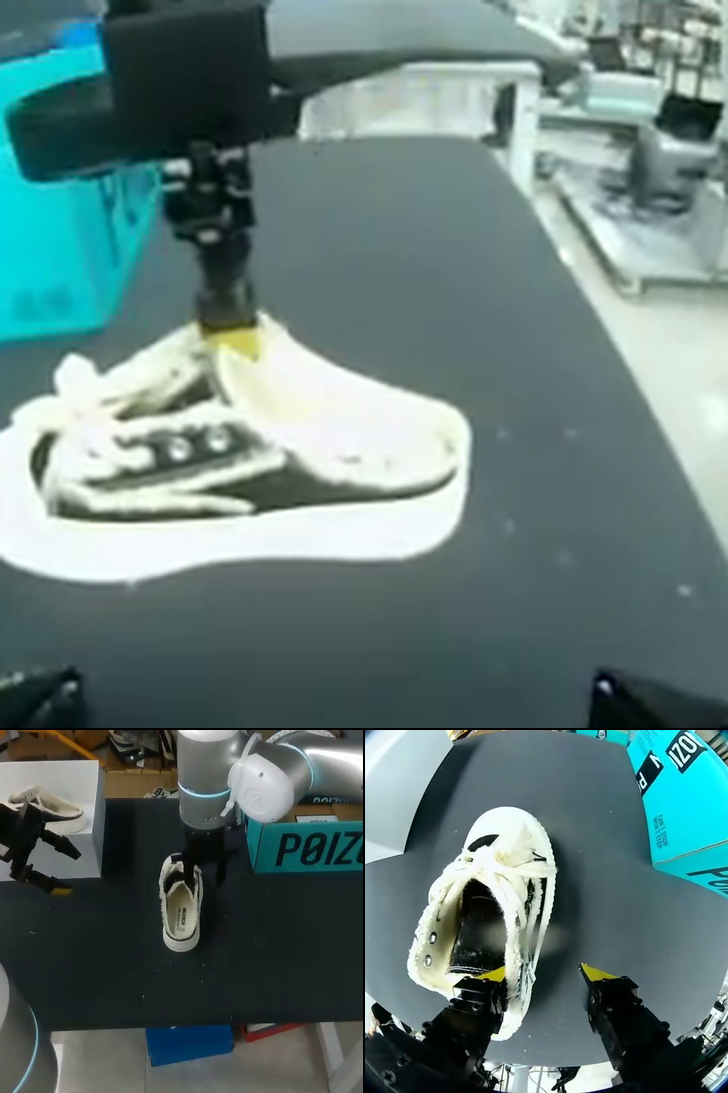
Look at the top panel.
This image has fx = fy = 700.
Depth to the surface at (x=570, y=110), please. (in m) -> Roughly 3.087 metres.
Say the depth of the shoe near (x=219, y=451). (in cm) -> Roughly 29.0 centimetres.
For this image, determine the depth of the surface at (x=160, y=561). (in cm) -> Roughly 33.2 centimetres.
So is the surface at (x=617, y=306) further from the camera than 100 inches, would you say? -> Nope.
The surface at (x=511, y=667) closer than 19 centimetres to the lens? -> Nope.
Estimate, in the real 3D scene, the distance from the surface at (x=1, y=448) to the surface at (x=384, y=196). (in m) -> Roughly 0.476 metres.
